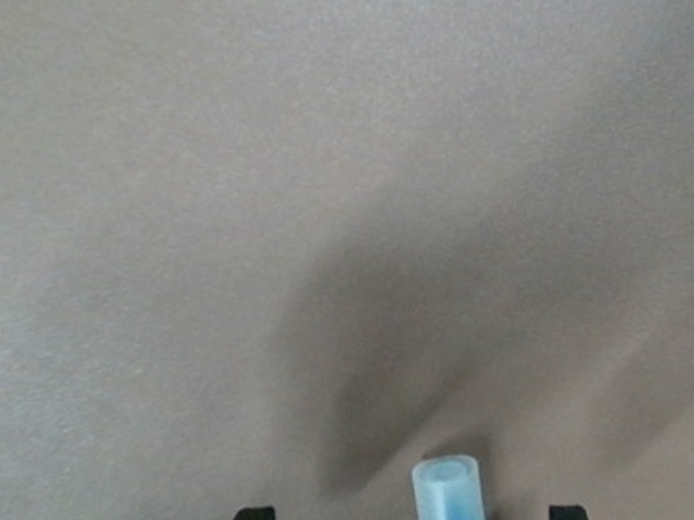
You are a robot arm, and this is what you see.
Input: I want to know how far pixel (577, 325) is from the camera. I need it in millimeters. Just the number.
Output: 168
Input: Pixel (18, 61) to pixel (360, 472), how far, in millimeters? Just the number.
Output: 114
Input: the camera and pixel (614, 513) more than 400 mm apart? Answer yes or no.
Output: no
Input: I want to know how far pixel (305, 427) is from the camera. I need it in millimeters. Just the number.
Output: 176
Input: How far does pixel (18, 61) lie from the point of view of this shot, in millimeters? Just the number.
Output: 165
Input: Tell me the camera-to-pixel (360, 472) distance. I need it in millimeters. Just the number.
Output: 177
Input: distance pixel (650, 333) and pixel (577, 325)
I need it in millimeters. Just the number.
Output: 17
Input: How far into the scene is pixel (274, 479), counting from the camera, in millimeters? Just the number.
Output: 179
